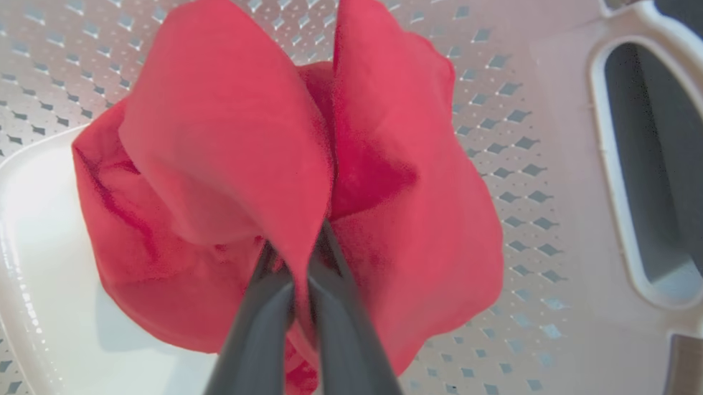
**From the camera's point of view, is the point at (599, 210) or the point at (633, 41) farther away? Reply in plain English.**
The point at (599, 210) is further.

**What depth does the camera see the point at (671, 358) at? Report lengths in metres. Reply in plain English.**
About 0.131 m.

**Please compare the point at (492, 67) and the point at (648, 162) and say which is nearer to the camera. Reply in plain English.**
Pretty sure it's the point at (648, 162).

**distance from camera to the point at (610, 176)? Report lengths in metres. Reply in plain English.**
That's 0.139 m.

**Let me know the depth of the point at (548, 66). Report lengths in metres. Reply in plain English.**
That's 0.141 m.

